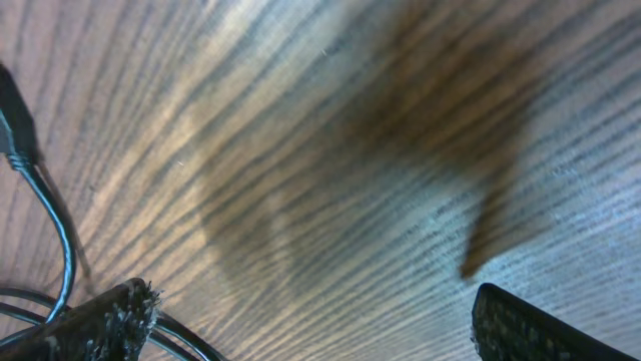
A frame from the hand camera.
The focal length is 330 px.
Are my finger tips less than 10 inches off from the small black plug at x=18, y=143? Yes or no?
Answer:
Yes
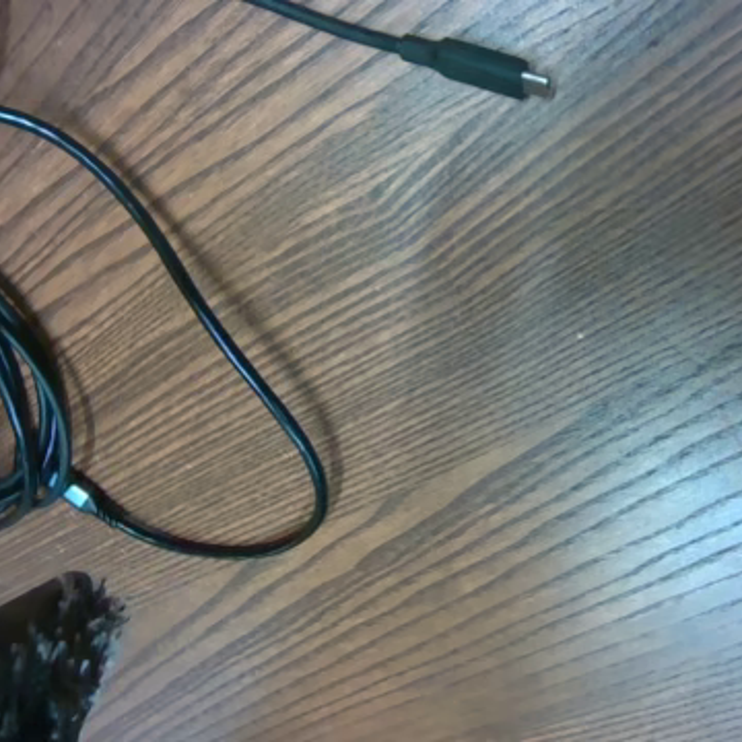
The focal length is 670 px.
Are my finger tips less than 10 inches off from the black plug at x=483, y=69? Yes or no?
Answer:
Yes
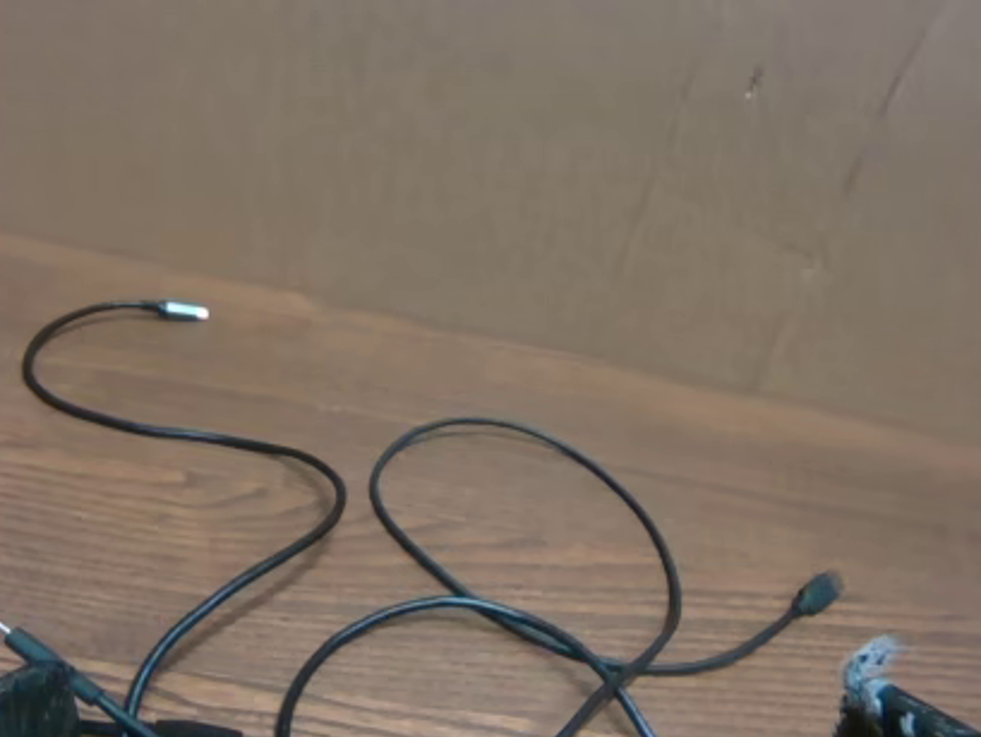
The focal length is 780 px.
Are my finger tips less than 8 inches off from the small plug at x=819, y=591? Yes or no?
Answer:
No
